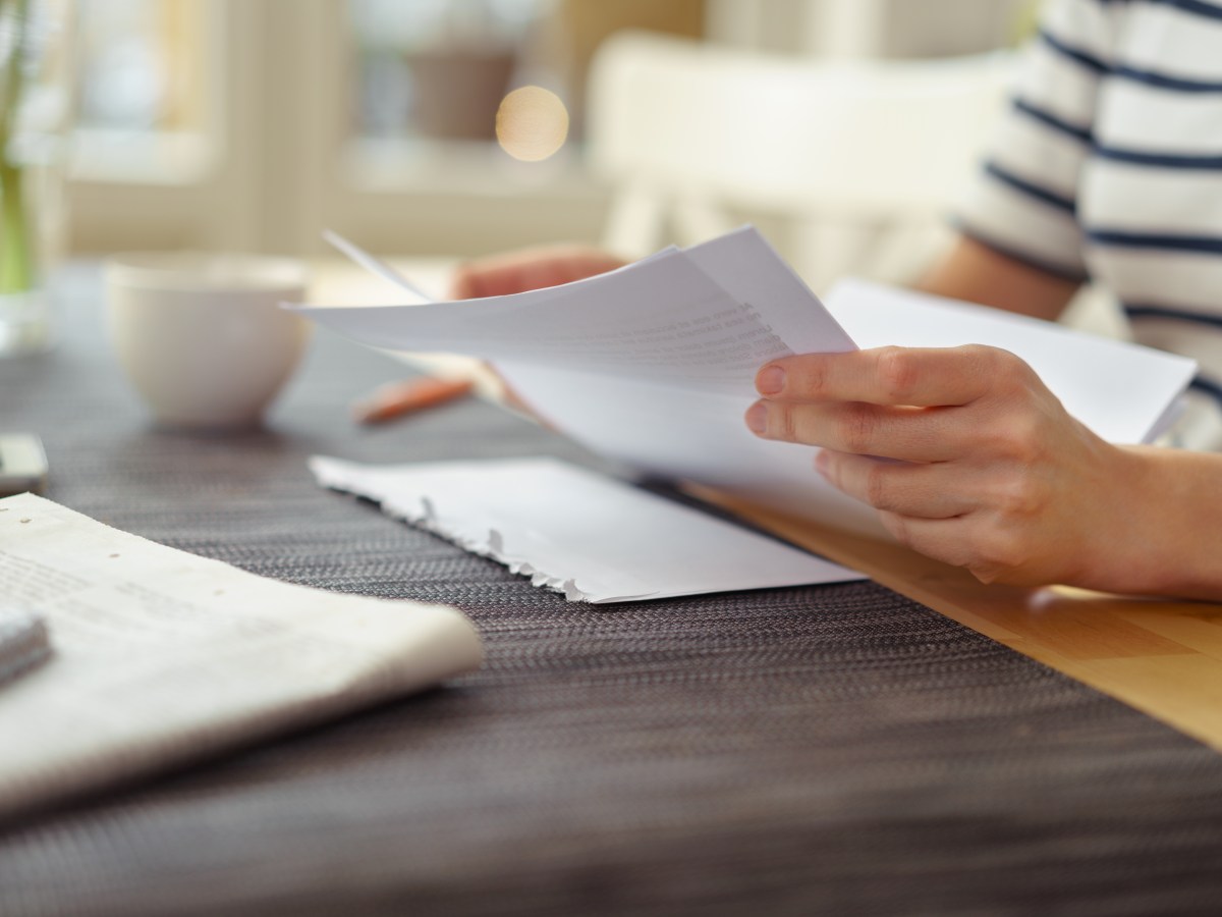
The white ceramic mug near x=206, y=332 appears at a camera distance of 0.995 m.
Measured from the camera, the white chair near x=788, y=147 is 1.821 m away.
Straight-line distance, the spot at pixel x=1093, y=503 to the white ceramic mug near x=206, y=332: 0.446 m.
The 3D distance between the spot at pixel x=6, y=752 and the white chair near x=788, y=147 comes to 1.331 m.
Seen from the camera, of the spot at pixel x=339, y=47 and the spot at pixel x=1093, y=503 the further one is the spot at pixel x=339, y=47.
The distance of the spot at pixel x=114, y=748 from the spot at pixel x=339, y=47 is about 2.057 m.
